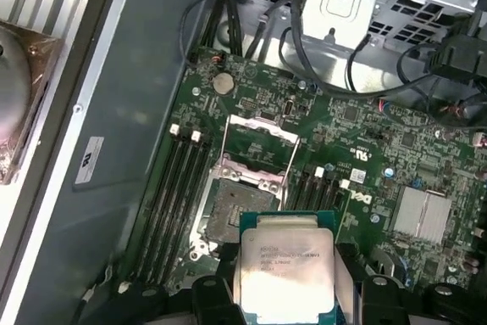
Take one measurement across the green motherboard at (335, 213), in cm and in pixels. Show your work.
Actual span ≈ 30.0 cm
Edge pixels: (155, 161), (466, 252)
Apparent span = √((466 − 155)² + (252 − 161)²) = 324 px
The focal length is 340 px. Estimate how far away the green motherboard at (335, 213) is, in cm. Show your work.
Depth = focal length × actual span ÷ apparent span = 340 × 30.0 ÷ 324 = 31.5 cm
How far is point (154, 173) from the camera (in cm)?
31.5
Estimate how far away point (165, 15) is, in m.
0.248
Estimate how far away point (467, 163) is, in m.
0.310
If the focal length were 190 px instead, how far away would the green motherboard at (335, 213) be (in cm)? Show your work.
Depth = focal length × actual span ÷ apparent span = 190 × 30.0 ÷ 324 = 17.6 cm
